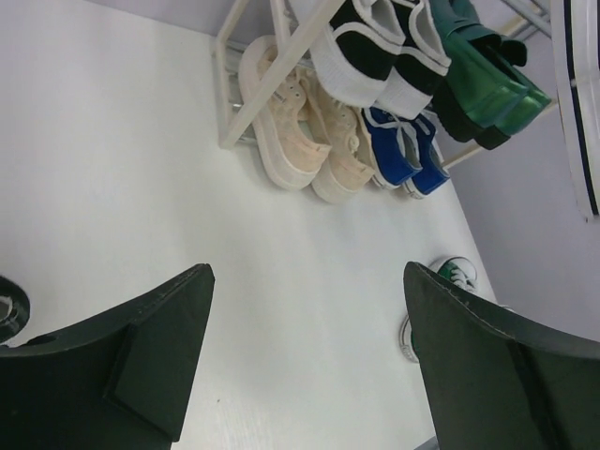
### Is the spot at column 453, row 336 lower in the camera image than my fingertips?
Yes.

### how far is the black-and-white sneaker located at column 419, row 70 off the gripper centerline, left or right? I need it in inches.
Roughly 4.8 inches to the right.

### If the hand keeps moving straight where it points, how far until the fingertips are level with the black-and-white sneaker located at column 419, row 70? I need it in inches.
Around 12.2 inches to go.

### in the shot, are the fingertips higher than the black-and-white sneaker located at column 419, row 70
No.

